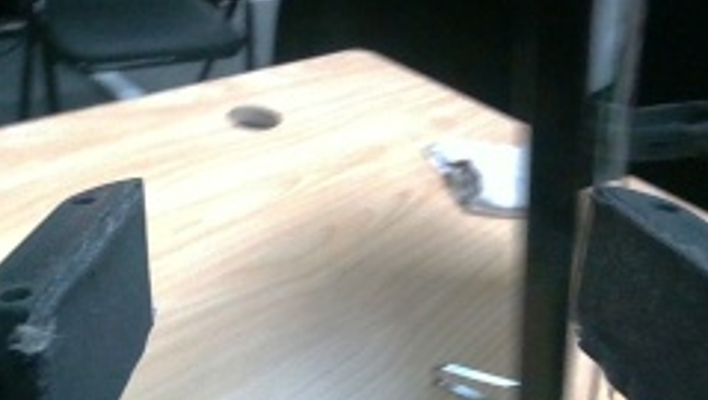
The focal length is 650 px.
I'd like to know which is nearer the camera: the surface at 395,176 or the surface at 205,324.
Between the surface at 395,176 and the surface at 205,324, the one that comes first in depth is the surface at 205,324.
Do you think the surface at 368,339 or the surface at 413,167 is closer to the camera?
Between the surface at 368,339 and the surface at 413,167, the one more in the foreground is the surface at 368,339.
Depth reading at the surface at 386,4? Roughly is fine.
Judging by eye, the surface at 386,4 is 149 centimetres from the camera.
